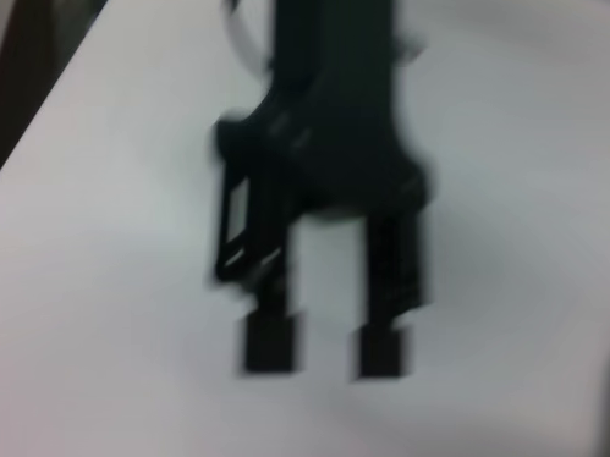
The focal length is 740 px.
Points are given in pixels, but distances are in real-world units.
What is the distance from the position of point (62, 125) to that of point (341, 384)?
209mm

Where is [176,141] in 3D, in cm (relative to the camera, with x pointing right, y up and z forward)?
(-7.4, 5.0, 42.5)

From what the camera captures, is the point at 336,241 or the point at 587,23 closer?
the point at 336,241

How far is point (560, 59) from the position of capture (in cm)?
53.8

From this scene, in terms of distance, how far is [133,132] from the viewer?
42.1cm

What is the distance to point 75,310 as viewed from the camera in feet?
1.176

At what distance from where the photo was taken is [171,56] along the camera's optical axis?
1.503 feet

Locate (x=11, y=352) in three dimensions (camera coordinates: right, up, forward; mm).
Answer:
(-133, -56, 342)

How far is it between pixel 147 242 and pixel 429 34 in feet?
0.858

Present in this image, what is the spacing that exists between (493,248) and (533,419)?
100mm

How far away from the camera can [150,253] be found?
38.4 centimetres

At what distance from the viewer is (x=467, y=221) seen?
439mm

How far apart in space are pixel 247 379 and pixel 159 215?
10.1 cm

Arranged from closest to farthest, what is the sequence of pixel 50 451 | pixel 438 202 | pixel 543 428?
pixel 50 451
pixel 543 428
pixel 438 202

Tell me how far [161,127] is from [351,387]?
0.601 feet

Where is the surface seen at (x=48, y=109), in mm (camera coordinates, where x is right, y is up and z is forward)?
(-144, 67, 418)

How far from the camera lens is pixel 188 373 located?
0.354 metres

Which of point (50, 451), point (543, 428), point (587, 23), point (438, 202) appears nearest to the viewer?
point (50, 451)

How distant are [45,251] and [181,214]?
0.233 feet

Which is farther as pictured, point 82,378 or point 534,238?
point 534,238

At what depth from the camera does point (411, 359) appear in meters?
0.383

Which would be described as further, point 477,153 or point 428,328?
point 477,153

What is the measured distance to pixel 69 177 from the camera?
1.302 ft
